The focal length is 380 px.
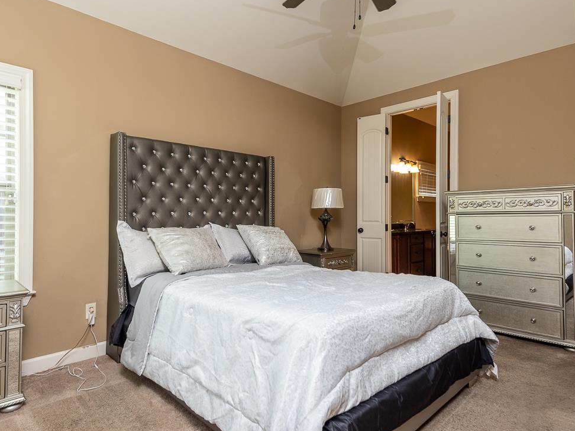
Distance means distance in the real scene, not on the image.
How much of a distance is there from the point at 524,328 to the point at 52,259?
3.82 m

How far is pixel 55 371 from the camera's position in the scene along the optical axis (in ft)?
8.30

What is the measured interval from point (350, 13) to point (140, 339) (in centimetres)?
350

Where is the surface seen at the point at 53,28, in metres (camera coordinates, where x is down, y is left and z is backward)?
(-1.33, 1.66, -2.67)

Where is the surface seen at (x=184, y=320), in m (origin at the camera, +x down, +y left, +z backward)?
(0.55, 0.54, -1.97)

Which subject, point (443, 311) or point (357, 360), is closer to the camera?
point (357, 360)

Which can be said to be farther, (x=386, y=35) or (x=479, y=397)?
(x=386, y=35)

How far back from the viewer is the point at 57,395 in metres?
2.18

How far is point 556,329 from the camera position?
320 centimetres

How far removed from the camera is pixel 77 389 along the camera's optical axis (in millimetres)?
2263

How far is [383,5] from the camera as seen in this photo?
2.58 m

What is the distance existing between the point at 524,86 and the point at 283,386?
151 inches

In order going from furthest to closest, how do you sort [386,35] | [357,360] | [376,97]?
[376,97] → [386,35] → [357,360]

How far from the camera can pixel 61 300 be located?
266 centimetres

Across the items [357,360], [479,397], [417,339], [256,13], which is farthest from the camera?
[256,13]

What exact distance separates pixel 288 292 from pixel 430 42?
3271 mm

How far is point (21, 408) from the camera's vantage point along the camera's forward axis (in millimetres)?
2023

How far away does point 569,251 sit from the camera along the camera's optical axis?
10.4 feet

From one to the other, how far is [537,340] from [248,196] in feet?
9.27

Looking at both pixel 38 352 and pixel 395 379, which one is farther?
pixel 38 352

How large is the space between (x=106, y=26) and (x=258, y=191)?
1.89m

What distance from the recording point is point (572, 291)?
10.5 feet

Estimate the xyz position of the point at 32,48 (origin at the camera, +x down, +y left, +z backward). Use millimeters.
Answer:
(-1148, 1749, -2574)
